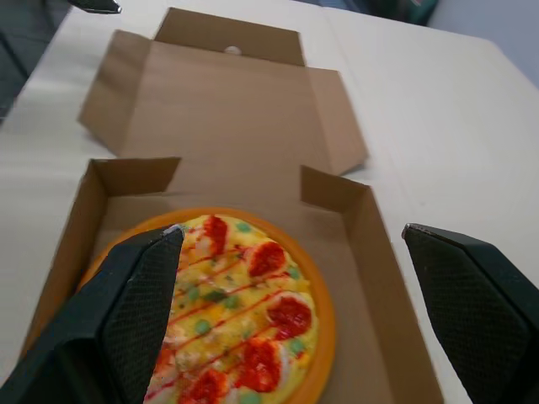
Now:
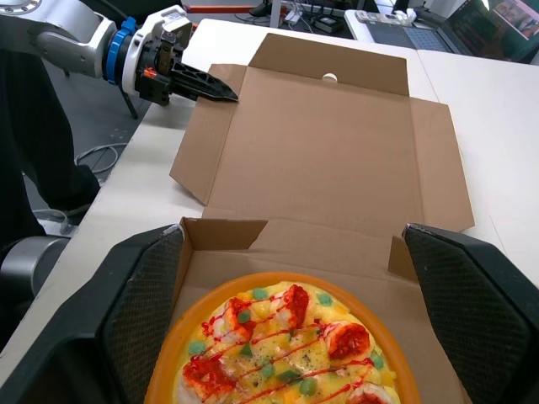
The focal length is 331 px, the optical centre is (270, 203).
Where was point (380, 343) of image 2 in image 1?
[295, 259]
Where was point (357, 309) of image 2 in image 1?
[274, 233]
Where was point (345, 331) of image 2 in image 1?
[263, 249]
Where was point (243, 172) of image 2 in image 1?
[155, 120]
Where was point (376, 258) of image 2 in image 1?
[289, 192]
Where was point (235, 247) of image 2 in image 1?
[151, 191]
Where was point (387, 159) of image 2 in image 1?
[297, 105]
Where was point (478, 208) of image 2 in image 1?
[376, 145]
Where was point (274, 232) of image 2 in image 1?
[190, 175]
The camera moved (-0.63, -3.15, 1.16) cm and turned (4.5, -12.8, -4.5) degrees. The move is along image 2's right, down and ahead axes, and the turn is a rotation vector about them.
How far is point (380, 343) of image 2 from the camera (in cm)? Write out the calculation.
Match in image 1: (295, 259)
Lens distortion: small
Corrected for the turn = (295, 259) rotated by (-4.5, 12.8, 4.5) degrees = (367, 294)
Shift in y = 294 − 343 = -49 px
Pixels from centre = 294 − 203 = 91 px
Depth = (focal length × move down − pixels from centre × move ahead) ÷ shift = (331 × (-3.15) − 91 × 1.16) ÷ (-49) = (-1042.65 − 105.56) ÷ (-49) = -1148.21 ÷ (-49) = 23.4 cm
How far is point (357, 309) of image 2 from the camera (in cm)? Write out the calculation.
Match in image 1: (274, 233)
Lens distortion: small
Corrected for the turn = (274, 233) rotated by (-4.5, 12.8, 4.5) degrees = (346, 264)
Shift in y = 264 − 309 = -45 px
Pixels from centre = 264 − 203 = 61 px
Depth = (focal length × move down − pixels from centre × move ahead) ÷ shift = (331 × (-3.15) − 61 × 1.16) ÷ (-45) = (-1042.65 − 70.76) ÷ (-45) = -1113.41 ÷ (-45) = 24.7 cm
